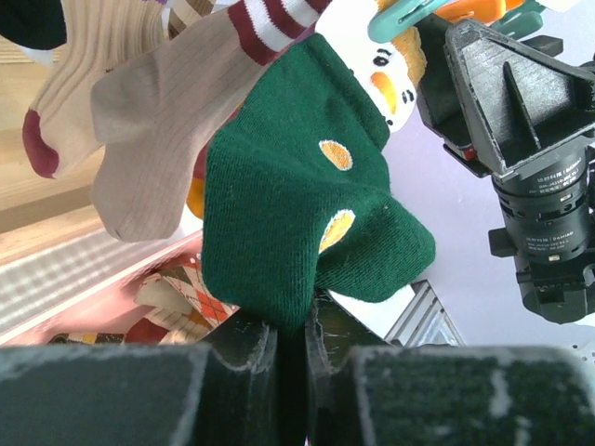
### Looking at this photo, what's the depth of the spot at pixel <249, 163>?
10.9 centimeters

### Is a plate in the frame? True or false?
false

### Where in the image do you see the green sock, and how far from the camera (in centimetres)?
<293, 213>, 10.4 centimeters

